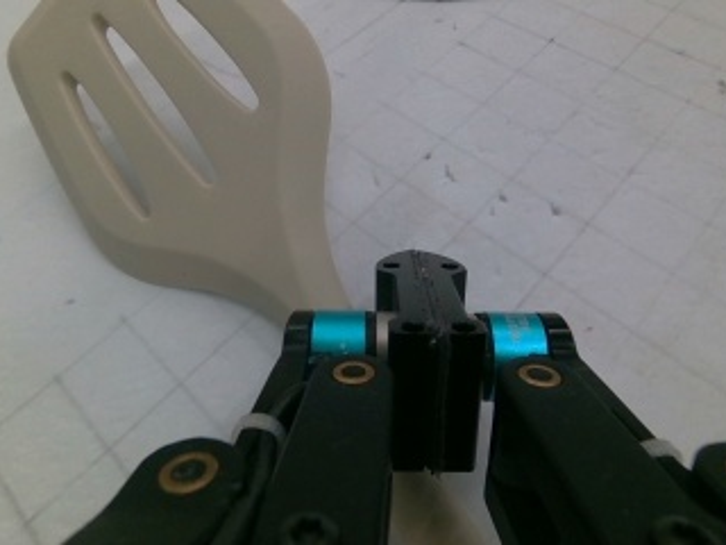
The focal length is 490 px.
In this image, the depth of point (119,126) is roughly 12.2 cm.
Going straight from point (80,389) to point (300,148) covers 7.7 cm.
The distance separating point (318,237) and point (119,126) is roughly 6.0 cm.
